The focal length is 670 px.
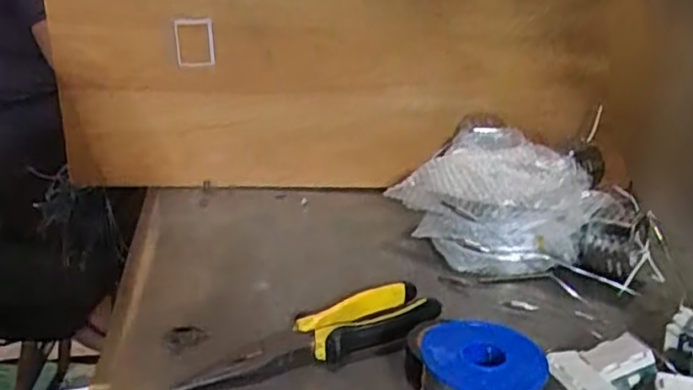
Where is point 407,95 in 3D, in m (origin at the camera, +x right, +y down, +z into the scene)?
(0.068, -0.109, 0.740)

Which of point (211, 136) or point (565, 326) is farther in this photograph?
point (211, 136)

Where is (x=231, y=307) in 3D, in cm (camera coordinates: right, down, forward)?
(-8.6, 8.3, 50.0)

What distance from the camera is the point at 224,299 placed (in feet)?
1.655

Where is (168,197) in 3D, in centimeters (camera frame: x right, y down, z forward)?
(-17.7, 0.2, 66.7)

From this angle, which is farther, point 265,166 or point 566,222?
point 265,166

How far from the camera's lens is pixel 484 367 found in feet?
1.175

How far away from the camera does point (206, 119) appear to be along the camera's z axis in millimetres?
653

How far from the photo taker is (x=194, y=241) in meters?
0.592

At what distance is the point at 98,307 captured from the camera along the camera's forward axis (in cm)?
112.0

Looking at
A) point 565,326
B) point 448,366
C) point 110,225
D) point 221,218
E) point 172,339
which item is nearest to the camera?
point 448,366

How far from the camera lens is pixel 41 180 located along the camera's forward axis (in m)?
0.748

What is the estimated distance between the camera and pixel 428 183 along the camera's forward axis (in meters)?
0.601

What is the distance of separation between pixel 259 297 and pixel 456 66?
1.071 feet

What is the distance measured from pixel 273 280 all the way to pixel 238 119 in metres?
0.194

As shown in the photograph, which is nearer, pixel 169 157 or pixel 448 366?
pixel 448 366

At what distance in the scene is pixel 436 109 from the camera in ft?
2.488

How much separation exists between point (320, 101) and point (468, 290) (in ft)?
0.755

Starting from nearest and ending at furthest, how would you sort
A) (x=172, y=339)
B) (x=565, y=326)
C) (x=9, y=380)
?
(x=172, y=339) < (x=565, y=326) < (x=9, y=380)

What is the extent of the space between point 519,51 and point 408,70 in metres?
0.119

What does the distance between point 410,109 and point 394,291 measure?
11.62 inches

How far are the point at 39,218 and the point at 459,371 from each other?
0.674m

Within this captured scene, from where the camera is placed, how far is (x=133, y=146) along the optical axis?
2.108 ft
